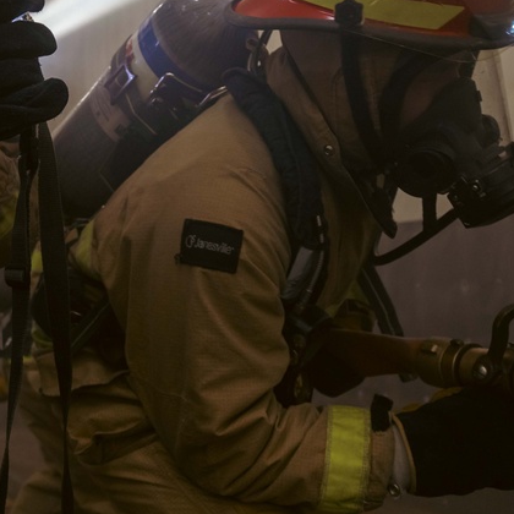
Looking through the camera, the blue air cylinder is about 1089 mm away.
Looking through the camera, the mask head harness seen at (437,142) is about 896 mm away.
Looking through the camera, the spot at pixel (493,461) is about 804 mm away.
